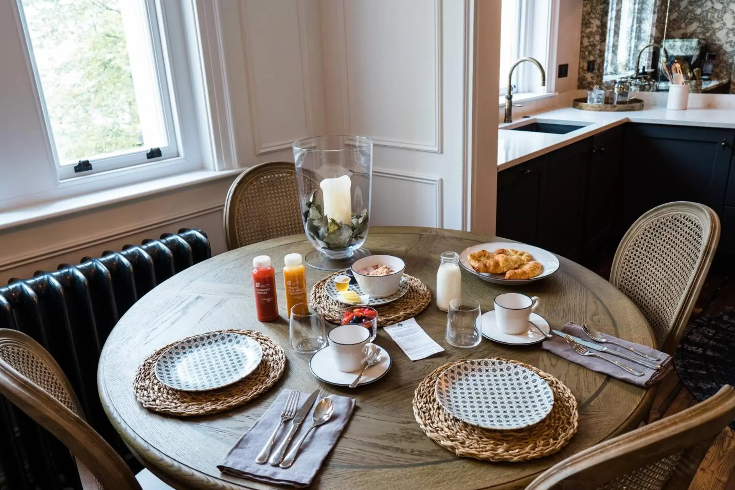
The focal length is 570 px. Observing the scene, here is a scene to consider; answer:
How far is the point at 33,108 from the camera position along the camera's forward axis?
5.99 ft

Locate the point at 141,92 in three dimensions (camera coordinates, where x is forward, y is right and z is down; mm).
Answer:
(2170, -851, -572)

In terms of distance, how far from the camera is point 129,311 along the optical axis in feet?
4.56

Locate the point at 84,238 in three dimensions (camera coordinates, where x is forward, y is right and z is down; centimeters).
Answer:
(193, -95, -2)

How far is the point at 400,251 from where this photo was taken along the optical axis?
66.7 inches

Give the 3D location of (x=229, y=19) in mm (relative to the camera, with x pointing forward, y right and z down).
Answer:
(2177, -519, -850)

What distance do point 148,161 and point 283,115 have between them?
1.94ft

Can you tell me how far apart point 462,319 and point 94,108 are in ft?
5.18

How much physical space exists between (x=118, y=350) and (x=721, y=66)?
400 centimetres

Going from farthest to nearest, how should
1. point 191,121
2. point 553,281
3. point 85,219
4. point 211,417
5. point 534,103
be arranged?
point 534,103 > point 191,121 > point 85,219 > point 553,281 > point 211,417

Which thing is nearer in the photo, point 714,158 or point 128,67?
point 128,67

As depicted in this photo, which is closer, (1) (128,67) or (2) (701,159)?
(1) (128,67)

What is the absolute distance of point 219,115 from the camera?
2.25m

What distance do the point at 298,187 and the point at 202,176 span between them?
748 millimetres

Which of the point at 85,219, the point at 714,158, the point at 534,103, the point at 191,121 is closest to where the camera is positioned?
the point at 85,219

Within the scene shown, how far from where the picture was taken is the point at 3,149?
5.87 ft

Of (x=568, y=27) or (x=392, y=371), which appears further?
(x=568, y=27)

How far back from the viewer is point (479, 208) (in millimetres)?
2311

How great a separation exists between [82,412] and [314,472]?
1.74 ft

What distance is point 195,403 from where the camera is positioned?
1.02 metres

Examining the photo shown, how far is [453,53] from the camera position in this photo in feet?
7.04

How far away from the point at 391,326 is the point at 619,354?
0.47 meters

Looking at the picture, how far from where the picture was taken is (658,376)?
1.02 m
